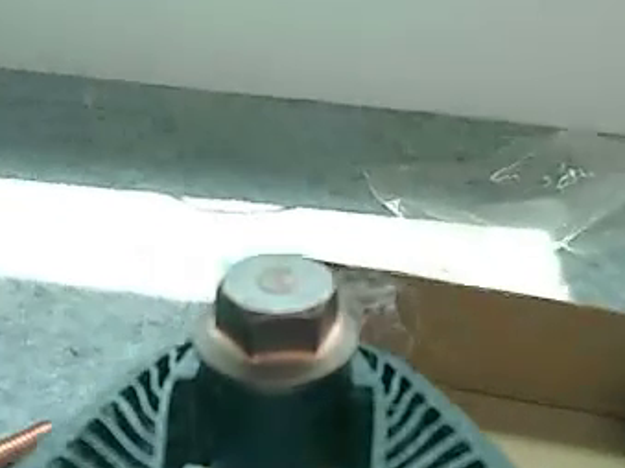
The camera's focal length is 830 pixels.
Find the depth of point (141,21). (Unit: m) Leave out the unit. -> 0.456
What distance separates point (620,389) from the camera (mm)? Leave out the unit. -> 294
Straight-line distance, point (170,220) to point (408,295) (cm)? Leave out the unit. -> 13.6
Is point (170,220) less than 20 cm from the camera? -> No
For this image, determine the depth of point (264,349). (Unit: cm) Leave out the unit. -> 10.9
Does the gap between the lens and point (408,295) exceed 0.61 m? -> No
